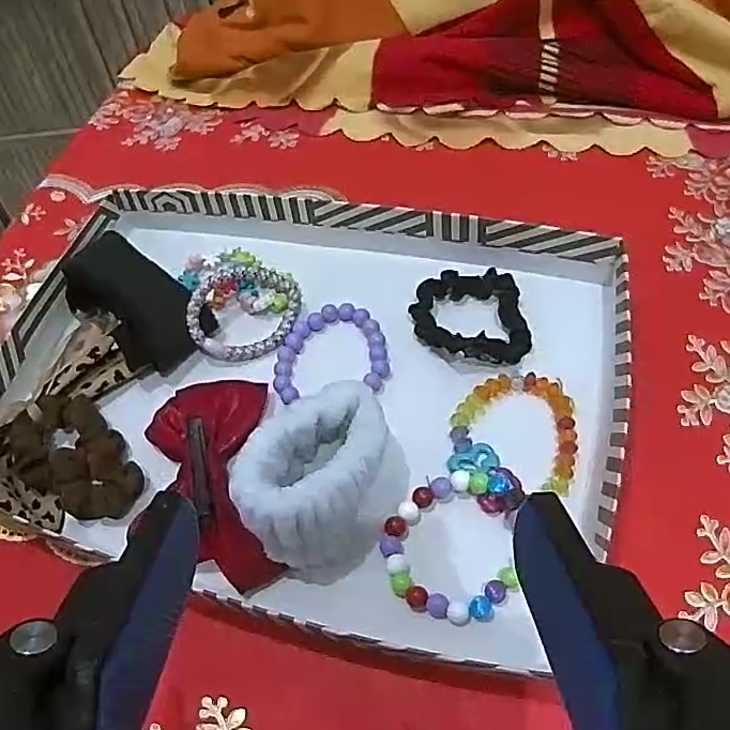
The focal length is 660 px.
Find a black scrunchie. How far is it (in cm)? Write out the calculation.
Position in the image: (497, 287)
Edge pixels: (411, 320), (522, 315)
Apparent size = sqrt((522 - 411)^2 + (320 - 315)^2) = 111 px
Real size ≈ 5.9 cm
Depth = focal length * real size / apparent size = 660 * 5.9 / 111 = 35.1 cm
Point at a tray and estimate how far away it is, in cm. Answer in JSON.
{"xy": [360, 253], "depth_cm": 39.9}
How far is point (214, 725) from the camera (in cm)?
24.5
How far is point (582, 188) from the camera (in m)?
0.418
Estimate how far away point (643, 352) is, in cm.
33.2
